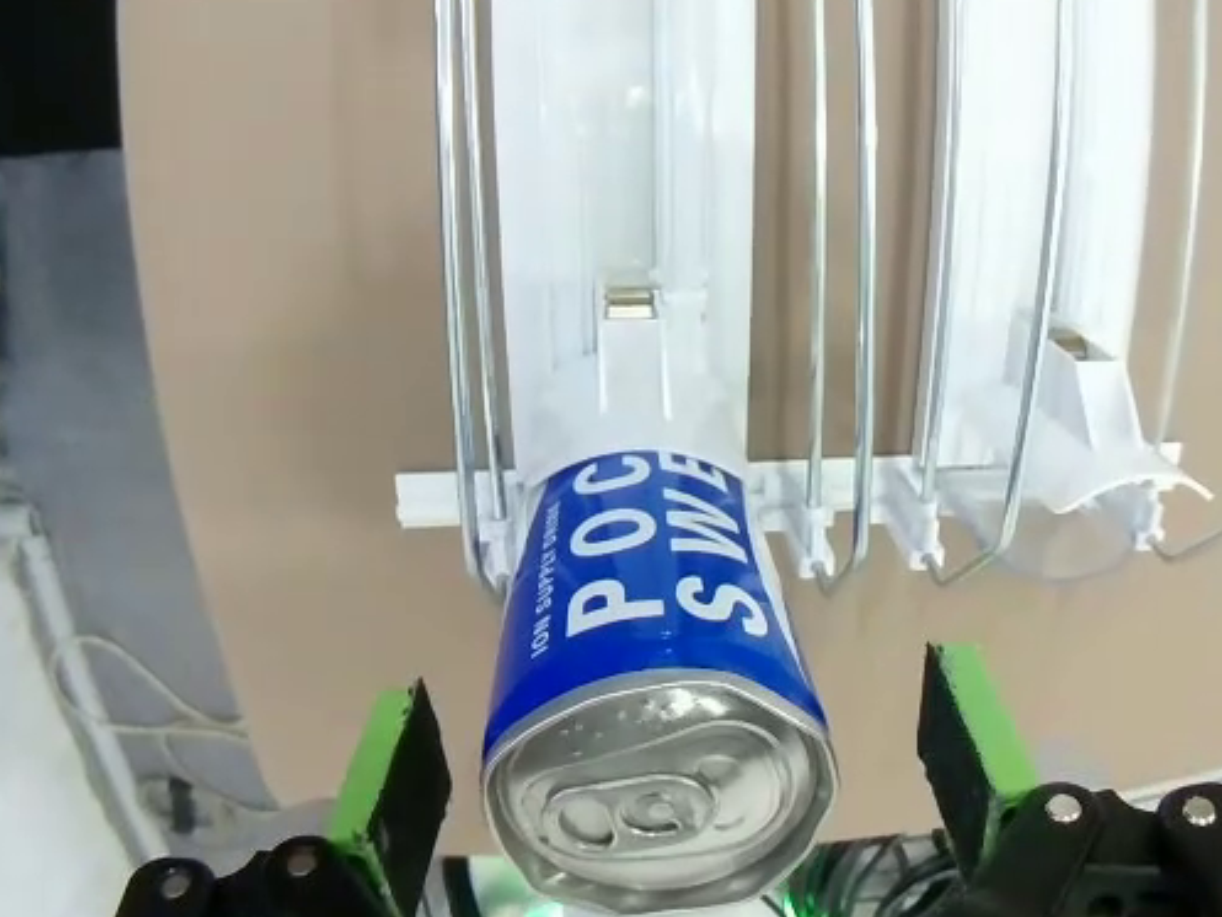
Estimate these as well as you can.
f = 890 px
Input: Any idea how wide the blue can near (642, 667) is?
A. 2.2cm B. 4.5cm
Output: B
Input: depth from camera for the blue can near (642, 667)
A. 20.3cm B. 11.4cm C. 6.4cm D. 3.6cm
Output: B
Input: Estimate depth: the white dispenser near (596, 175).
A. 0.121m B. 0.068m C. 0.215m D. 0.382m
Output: C
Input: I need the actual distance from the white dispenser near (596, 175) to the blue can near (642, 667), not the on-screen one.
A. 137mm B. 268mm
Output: A
